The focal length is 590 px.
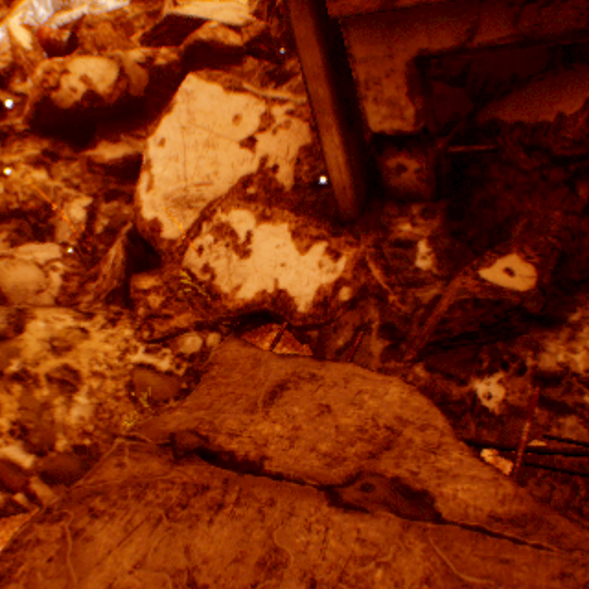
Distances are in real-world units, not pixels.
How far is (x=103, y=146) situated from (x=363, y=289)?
421 cm

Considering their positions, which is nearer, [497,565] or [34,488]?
[497,565]

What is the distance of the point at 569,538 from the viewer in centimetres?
207

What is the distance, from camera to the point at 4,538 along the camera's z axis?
3.97 m

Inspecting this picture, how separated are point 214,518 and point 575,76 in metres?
3.17

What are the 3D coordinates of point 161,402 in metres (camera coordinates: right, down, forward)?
(-1.03, 0.84, 4.40)

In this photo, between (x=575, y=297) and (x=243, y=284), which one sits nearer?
(x=575, y=297)

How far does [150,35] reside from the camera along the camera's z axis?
8915mm

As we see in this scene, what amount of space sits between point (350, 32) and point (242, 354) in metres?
1.92

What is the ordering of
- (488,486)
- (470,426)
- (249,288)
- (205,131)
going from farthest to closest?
(205,131) > (249,288) > (470,426) > (488,486)

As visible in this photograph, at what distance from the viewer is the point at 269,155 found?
5.38 metres

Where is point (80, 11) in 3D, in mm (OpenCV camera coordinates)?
(-4016, -5152, 11583)

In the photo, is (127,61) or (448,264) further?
(127,61)

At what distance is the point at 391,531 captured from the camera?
2.17 m

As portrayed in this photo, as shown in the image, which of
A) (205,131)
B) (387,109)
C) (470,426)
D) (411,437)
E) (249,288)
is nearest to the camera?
(411,437)

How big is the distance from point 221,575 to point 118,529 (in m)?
0.52

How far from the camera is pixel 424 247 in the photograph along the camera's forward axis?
4293 millimetres

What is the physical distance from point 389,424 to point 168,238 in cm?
323

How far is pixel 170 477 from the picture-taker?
2577 millimetres

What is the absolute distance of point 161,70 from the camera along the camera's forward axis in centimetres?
732

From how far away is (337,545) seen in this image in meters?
2.12

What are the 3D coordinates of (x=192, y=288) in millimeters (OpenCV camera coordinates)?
(-870, -28, 4986)

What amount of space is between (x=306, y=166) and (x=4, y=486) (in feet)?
11.5
